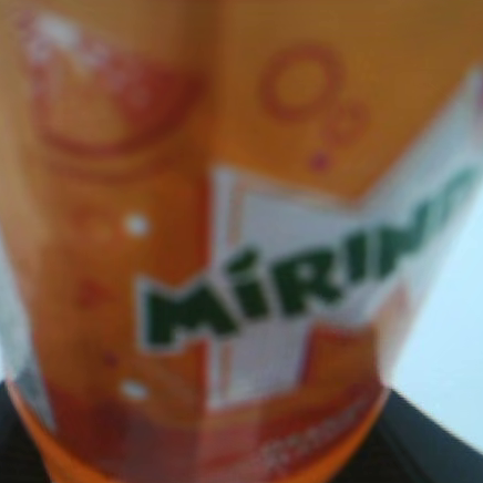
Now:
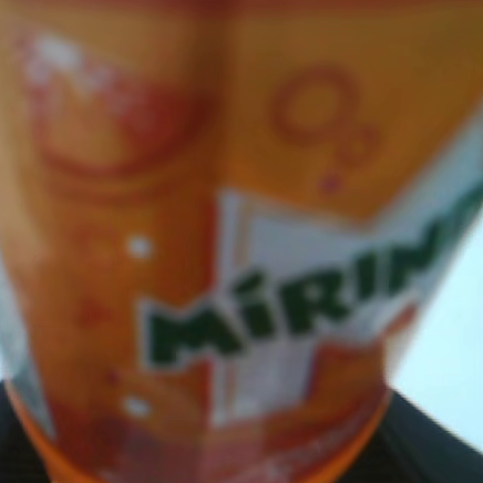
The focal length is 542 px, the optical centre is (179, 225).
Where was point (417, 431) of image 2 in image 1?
on the gripper
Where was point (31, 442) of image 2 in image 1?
on the gripper
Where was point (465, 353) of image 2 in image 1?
out of view
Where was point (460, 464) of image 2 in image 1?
on the gripper
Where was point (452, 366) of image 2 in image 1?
out of view
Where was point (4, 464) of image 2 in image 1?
on the gripper
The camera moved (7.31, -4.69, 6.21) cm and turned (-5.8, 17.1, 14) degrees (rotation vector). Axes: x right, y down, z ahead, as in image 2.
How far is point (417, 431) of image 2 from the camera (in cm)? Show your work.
Same point in image 1: it moves with the camera, so can't triangulate
Depth ≈ 8.1 cm
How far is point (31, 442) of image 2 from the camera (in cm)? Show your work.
Same point in image 1: it moves with the camera, so can't triangulate
Depth ≈ 8.0 cm
